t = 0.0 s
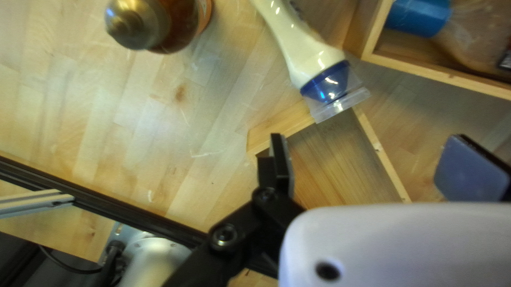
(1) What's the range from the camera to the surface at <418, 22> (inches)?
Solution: 9.9 inches.
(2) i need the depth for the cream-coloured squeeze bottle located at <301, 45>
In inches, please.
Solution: 9.2 inches.
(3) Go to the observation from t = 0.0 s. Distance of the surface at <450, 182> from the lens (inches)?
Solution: 5.5 inches.
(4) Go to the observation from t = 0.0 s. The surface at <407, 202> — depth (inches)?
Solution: 11.5 inches.
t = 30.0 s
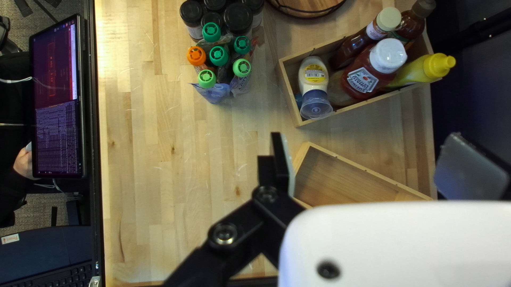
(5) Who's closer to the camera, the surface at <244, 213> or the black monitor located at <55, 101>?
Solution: The surface at <244, 213>.
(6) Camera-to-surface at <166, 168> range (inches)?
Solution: 24.8 inches.
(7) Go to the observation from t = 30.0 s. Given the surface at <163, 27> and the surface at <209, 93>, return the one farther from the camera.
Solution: The surface at <163, 27>.
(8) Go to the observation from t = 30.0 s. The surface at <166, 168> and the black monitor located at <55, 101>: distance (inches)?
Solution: 12.1 inches.
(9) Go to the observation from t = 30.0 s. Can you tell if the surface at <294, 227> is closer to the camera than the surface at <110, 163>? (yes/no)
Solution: Yes.
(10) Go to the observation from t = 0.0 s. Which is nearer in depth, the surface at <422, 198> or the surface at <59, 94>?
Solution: The surface at <59, 94>.
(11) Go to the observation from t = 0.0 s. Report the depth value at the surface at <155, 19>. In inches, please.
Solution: 6.2 inches.
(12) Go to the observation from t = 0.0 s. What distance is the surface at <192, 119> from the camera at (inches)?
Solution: 13.8 inches.
